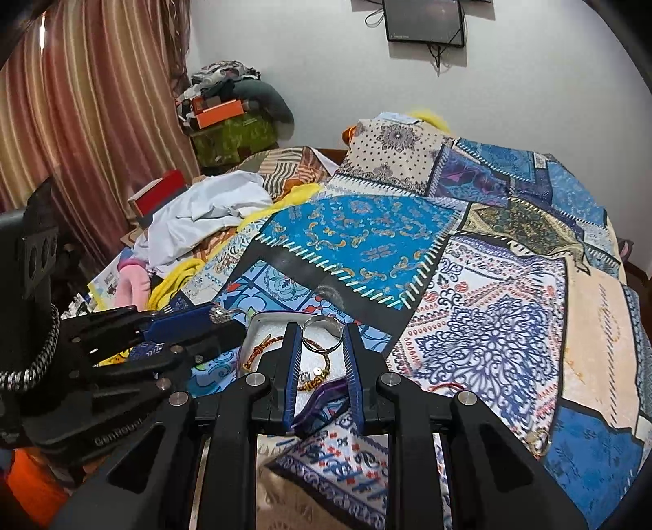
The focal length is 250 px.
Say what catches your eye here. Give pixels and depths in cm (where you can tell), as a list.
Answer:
- red cord (446, 385)
- small ring (537, 442)
- patchwork bedspread (489, 285): 22.8 cm
- small stud (317, 370): 17.6 cm
- plain silver band (321, 330)

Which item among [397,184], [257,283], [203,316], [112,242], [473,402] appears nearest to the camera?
[473,402]

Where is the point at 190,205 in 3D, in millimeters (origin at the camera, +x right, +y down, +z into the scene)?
(-405, -204, 710)

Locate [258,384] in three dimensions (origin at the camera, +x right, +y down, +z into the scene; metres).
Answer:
(-0.020, 0.038, 0.076)

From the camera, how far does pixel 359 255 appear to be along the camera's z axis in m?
0.292

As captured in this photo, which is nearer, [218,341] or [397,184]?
[218,341]

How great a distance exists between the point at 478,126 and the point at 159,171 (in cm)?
198.9

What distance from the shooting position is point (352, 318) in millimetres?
237

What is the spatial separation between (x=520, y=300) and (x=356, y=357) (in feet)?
0.614

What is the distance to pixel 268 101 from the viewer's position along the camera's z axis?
1.282m

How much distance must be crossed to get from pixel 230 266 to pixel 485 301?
12.22 inches

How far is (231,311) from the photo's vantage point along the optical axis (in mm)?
256

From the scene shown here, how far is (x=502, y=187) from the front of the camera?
465 mm

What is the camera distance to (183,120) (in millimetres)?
1290

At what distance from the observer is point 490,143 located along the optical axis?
1.001m

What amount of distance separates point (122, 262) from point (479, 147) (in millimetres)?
1070

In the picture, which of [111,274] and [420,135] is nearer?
[420,135]

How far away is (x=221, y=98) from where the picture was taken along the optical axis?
1165 millimetres
